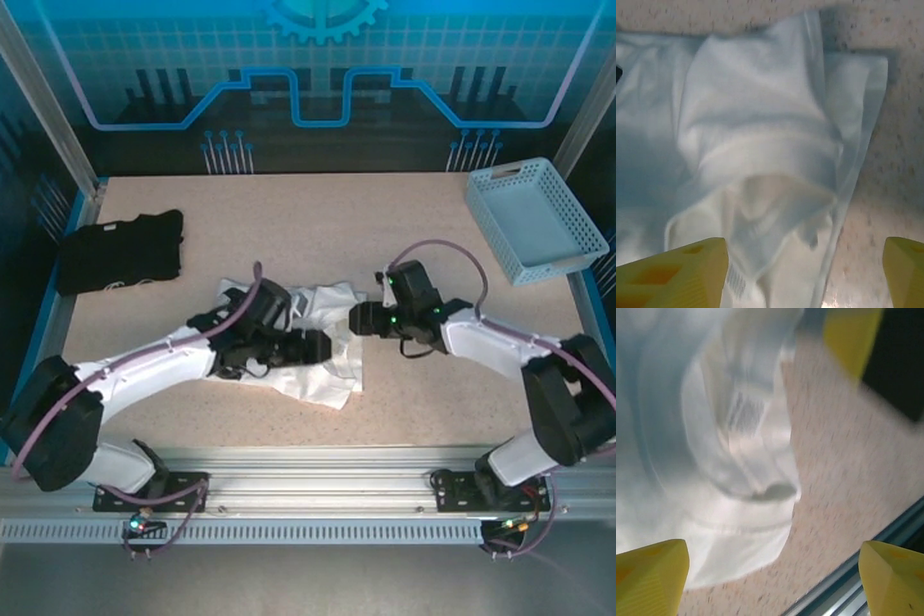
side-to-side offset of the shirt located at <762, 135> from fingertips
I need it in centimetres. 2.2 centimeters to the left
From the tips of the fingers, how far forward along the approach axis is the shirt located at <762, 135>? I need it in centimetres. ~5.5 centimeters
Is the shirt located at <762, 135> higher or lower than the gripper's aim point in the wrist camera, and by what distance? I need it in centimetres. 2.4 centimeters up
